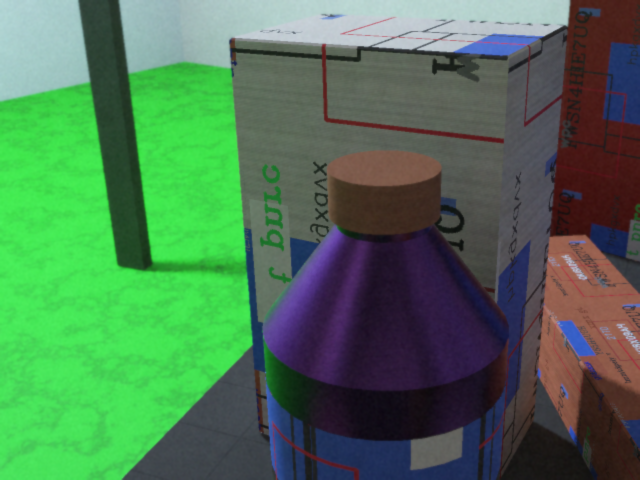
### Distance, the spot at 449,227 to the bottle at 385,340?
About 8 cm

### What's farther from the viewpoint: the spot at 16,354 or the bottle at 385,340?
The spot at 16,354

### I'd like the distance from the camera to the spot at 348,107.
About 27 cm

### From the camera's point of view, is the spot at 403,247 or the spot at 191,80 farther away?
The spot at 191,80

### Report the depth value at the spot at 480,83.
About 24 cm

### How far back from the lens is the spot at 553,85?
About 29 cm

### Checking: how far is the spot at 449,227 from my camera right now?
About 27 cm

### How far is the spot at 403,247 to the spot at 191,80?
About 401 cm

